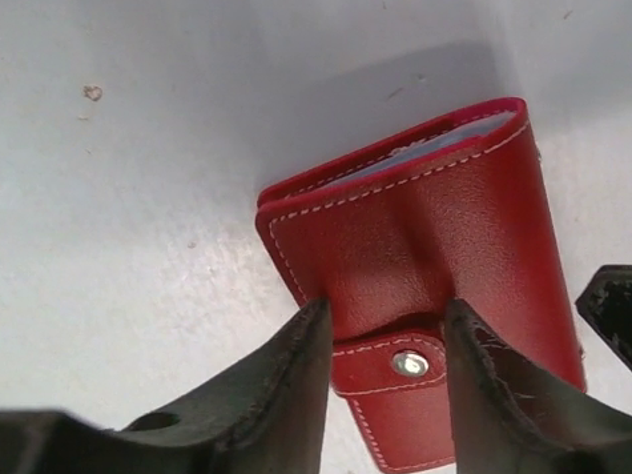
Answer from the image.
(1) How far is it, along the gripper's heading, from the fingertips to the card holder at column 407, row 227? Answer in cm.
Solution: 1.1
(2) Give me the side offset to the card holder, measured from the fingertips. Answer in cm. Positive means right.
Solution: +0.5
